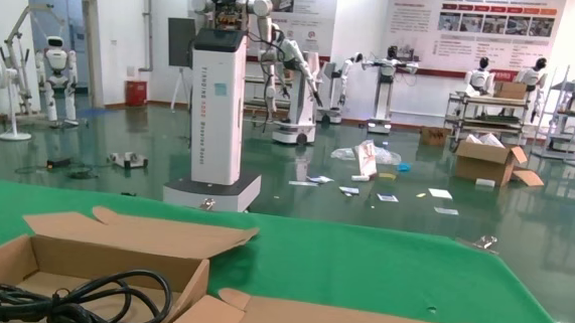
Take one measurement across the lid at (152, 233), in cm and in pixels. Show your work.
Actual size ≈ 30.8 cm
Endpoints: (25, 216), (237, 245)
Apparent size = √((237 - 25)² + (245 - 216)²) = 214 px
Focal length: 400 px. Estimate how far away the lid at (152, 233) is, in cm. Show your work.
Depth = focal length · actual size / apparent size = 400 · 30.8 / 214 = 57.6 cm
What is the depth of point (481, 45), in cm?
619.9
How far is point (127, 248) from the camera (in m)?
0.51
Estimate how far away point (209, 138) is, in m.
2.59
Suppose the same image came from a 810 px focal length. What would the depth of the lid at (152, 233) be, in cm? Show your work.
Depth = focal length · actual size / apparent size = 810 · 30.8 / 214 = 116.6 cm
